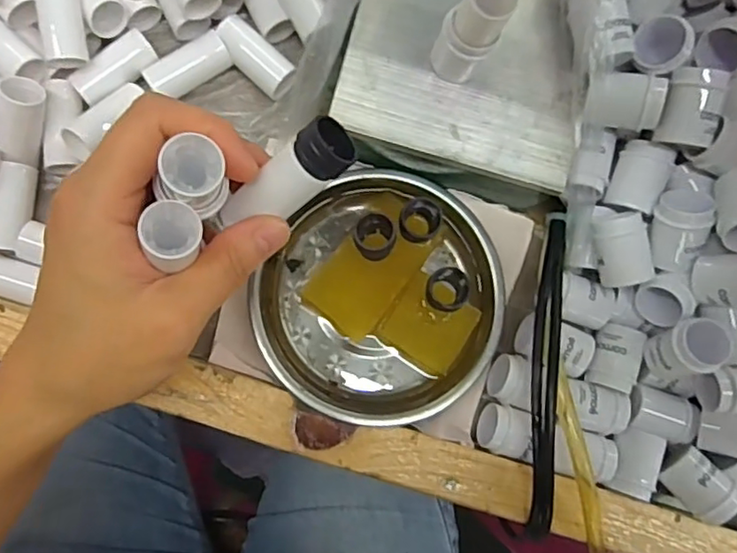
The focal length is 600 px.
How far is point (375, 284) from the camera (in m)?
0.304
